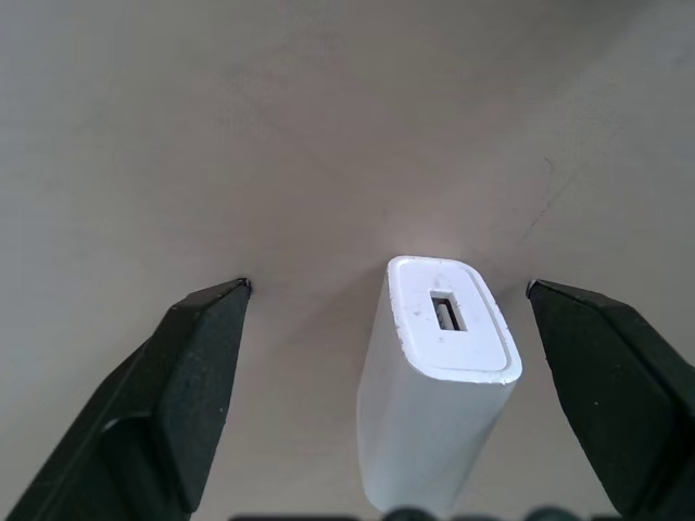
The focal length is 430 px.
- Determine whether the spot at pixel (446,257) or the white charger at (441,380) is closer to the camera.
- the white charger at (441,380)
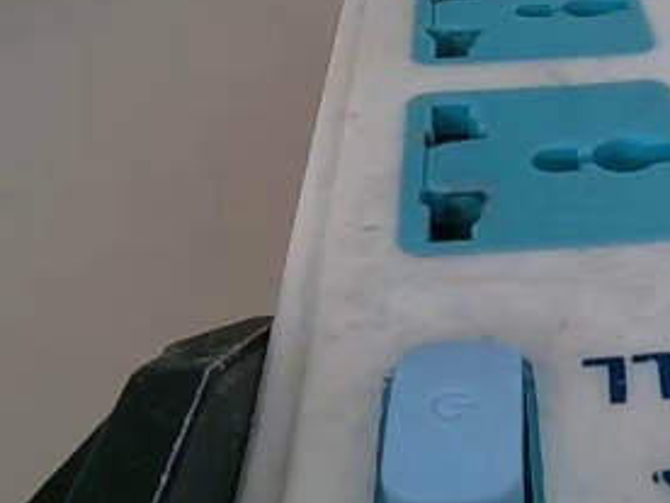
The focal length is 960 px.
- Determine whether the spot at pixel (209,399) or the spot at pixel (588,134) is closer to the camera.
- the spot at pixel (209,399)
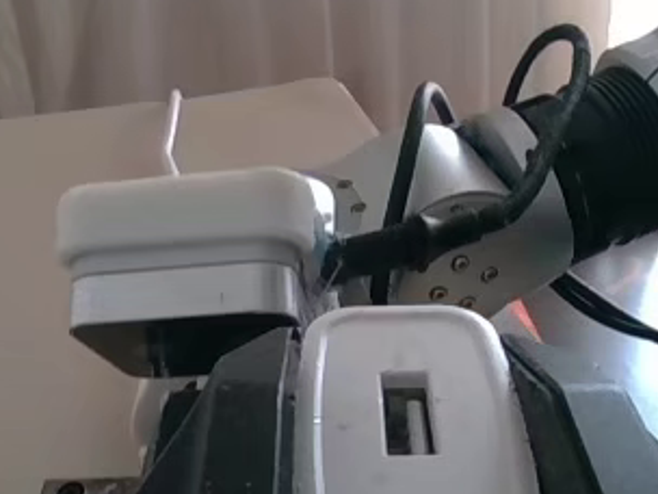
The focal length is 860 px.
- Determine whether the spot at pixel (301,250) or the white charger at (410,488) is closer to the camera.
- the white charger at (410,488)
